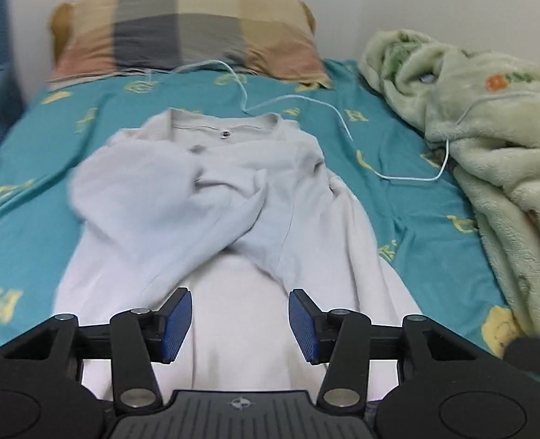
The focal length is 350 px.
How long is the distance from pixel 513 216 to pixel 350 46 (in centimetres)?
115.4

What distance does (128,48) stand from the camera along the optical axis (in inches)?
29.22

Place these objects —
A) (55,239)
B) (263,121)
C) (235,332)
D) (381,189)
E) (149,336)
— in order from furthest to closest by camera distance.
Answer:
1. (263,121)
2. (381,189)
3. (55,239)
4. (235,332)
5. (149,336)

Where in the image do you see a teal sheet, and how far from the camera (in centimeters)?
[19,215], 33.1 centimeters

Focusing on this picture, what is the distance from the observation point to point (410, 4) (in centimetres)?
98.6

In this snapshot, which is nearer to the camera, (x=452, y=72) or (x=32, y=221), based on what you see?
(x=32, y=221)

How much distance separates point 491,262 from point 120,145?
0.49 meters

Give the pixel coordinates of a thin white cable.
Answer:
(340,117)

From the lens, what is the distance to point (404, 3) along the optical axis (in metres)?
1.01

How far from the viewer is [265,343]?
0.26 meters

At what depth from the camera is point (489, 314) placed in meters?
0.33

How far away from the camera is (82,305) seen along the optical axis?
245 millimetres

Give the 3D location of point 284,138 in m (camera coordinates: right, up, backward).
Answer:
(0.021, 0.113, -0.480)

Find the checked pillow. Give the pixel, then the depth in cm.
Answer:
[187,28], 79.6 cm

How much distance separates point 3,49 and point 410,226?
1263mm

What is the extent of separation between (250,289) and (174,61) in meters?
0.69

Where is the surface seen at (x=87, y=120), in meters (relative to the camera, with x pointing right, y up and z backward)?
(-0.303, 0.166, -0.513)

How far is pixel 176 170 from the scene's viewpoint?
1.167ft

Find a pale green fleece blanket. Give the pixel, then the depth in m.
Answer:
[517,168], 0.367 m

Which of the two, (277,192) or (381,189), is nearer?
(277,192)

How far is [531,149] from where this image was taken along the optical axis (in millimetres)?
374
